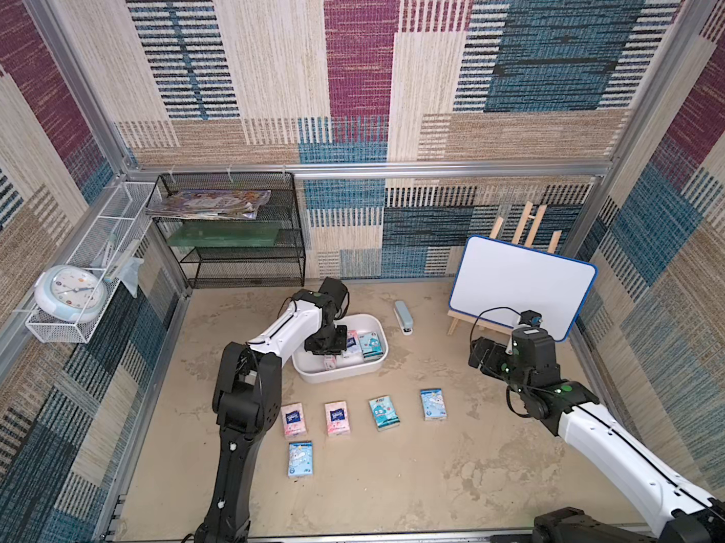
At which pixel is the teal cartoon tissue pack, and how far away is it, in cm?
(384, 415), 91.6 cm
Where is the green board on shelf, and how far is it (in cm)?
(190, 233), 100.5 cm
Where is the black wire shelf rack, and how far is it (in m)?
(282, 265), 1.214 m
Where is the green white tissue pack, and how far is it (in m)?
(369, 343), 1.043 m
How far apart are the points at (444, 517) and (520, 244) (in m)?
0.635
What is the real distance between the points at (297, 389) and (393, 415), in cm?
25.6
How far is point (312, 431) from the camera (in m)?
0.918
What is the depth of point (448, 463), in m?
0.873
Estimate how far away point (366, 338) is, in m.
1.056
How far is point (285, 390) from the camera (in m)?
0.990
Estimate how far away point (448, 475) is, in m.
0.858
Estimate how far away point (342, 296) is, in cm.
88.1
